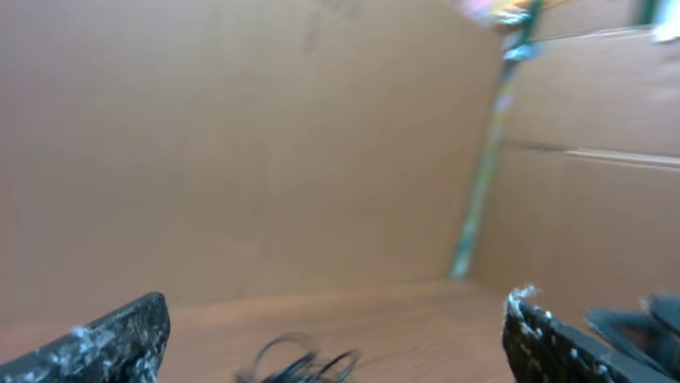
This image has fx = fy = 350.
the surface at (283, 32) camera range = 638 millimeters
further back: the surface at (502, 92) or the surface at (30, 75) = The surface at (502, 92)
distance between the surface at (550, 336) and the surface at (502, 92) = 1124 millimeters
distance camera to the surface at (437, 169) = 957 millimeters
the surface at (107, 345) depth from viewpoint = 71 millimeters
